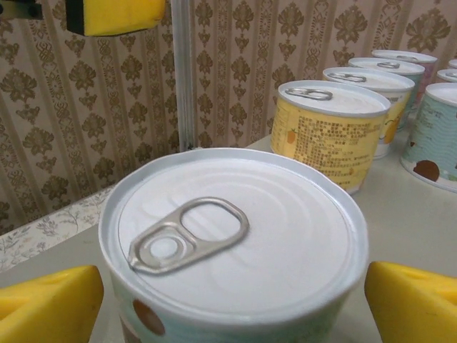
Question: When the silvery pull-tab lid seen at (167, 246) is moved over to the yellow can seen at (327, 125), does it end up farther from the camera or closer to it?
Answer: Farther

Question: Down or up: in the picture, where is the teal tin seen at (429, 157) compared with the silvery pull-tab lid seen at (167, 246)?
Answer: Up

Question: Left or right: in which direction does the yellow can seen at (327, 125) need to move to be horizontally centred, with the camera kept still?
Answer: Left

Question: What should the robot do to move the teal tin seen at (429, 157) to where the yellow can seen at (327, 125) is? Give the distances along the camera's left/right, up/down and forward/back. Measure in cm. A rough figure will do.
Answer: 9 centimetres left, then 2 centimetres up, then 4 centimetres back

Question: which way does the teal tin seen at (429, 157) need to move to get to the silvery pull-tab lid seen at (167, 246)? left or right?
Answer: Left

